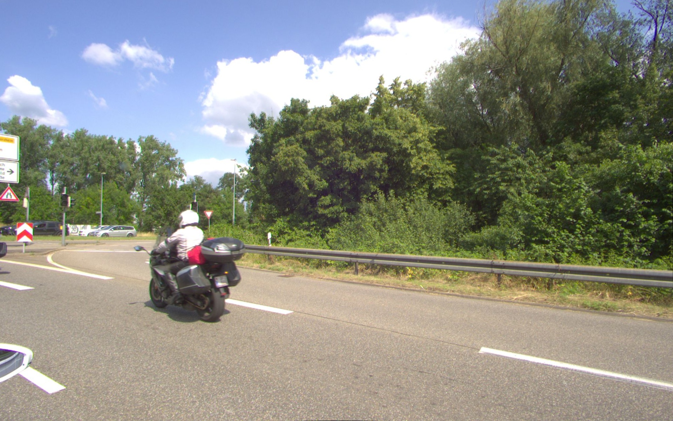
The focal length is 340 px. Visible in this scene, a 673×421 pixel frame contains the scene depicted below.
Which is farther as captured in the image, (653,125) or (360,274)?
(653,125)

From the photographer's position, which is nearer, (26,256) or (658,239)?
(658,239)

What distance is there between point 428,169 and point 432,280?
51.1 ft

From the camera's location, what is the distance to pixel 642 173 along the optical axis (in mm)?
9544

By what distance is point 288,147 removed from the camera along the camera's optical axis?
78.1 feet

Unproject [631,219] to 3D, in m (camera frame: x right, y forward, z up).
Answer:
(8.35, 9.77, -0.08)

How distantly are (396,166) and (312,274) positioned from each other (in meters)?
15.5

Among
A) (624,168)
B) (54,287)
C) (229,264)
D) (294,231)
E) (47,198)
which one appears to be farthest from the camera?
(47,198)

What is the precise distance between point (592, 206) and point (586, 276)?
4997mm

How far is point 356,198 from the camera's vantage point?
2615cm

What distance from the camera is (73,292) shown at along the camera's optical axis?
287 inches

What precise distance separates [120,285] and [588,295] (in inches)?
419

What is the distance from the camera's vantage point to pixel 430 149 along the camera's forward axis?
22861 millimetres

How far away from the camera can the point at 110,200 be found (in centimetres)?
7674

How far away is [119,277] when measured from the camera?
924 cm

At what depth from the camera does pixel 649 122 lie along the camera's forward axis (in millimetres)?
13003

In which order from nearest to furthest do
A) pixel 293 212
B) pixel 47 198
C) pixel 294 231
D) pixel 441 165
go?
1. pixel 294 231
2. pixel 441 165
3. pixel 293 212
4. pixel 47 198

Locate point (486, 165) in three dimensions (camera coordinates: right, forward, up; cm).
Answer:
(1132, 2609, 372)

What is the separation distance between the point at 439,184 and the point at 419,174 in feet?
4.98

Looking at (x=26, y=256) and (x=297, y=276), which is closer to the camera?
(x=297, y=276)

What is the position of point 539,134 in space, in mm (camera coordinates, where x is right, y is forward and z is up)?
(12995, 22099, 5104)

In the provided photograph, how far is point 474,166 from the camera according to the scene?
87.9 feet

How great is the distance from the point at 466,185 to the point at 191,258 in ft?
70.4
